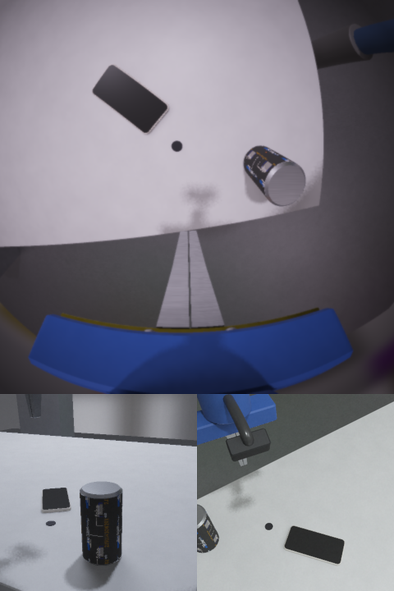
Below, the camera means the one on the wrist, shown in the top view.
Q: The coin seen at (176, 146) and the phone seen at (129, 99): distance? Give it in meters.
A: about 0.121 meters
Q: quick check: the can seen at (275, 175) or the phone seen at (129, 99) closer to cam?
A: the can
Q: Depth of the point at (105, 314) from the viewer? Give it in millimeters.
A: about 1652 millimeters
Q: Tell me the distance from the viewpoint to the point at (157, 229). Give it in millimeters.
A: about 410 millimeters
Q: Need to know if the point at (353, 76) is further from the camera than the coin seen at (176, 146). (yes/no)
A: yes
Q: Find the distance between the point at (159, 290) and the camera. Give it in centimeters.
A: about 141.9 centimeters
